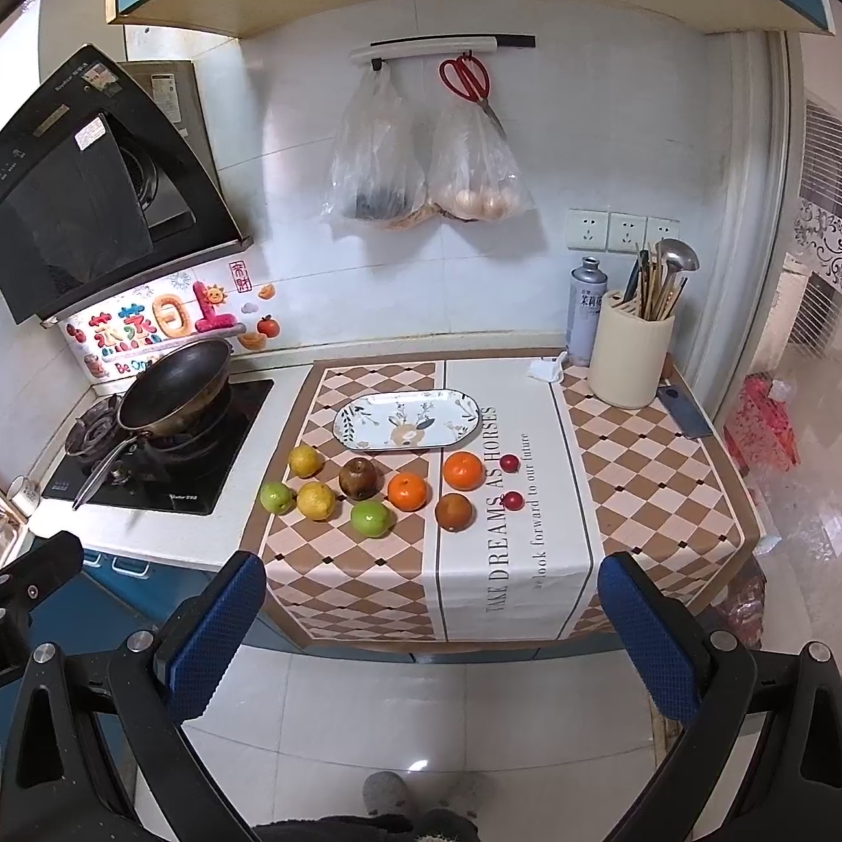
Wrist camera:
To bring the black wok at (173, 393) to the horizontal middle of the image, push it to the right.
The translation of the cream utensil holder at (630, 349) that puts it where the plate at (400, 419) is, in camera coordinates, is 42.5 cm to the left, 12.6 cm down and 12.3 cm forward.
